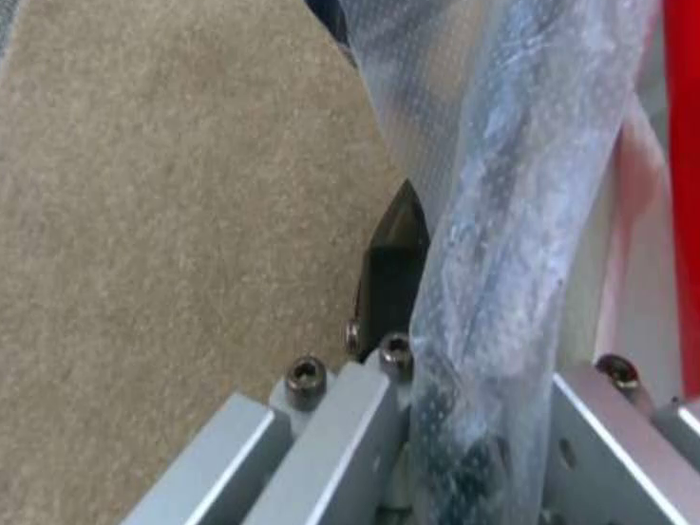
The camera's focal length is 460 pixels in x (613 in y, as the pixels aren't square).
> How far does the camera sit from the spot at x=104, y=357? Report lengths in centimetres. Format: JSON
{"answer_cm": 34.3}
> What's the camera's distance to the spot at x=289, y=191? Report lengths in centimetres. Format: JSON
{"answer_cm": 38.6}
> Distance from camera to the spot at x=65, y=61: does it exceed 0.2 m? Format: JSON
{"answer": true}
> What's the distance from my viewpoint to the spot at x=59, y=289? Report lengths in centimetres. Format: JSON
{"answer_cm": 35.4}
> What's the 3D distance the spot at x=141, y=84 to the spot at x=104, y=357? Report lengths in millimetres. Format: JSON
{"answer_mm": 177}
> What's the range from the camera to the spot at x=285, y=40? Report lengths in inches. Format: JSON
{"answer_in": 16.7}
